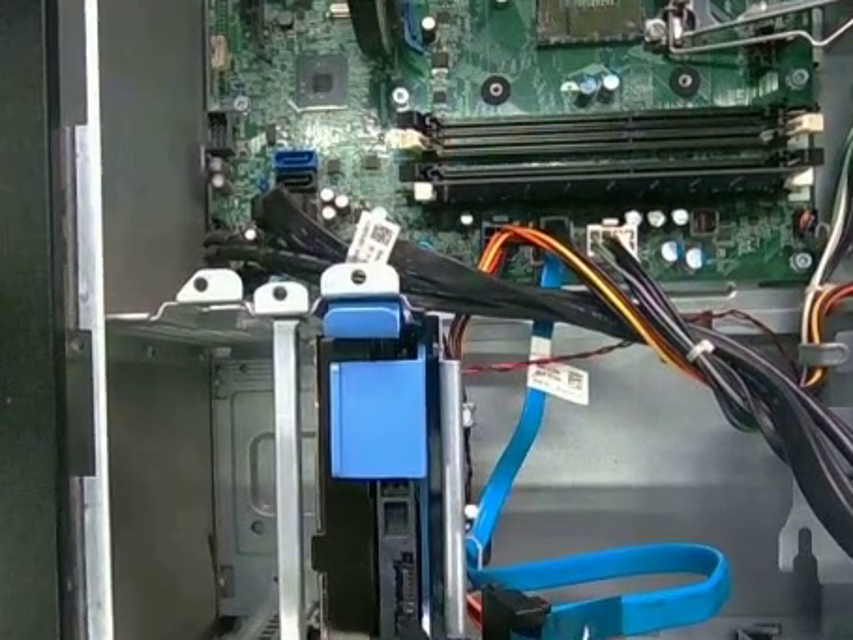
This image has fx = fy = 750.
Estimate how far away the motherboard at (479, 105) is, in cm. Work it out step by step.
Actual span ≈ 24.3 cm
Edges: (209, 105), (814, 105)
Apparent span = 814 − 209 = 605 px
Distance from the camera = focal length × actual span / apparent span = 750 × 24.3 / 605 = 30.1 cm
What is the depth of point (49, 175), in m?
0.16
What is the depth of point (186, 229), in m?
0.28
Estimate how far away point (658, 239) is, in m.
0.30
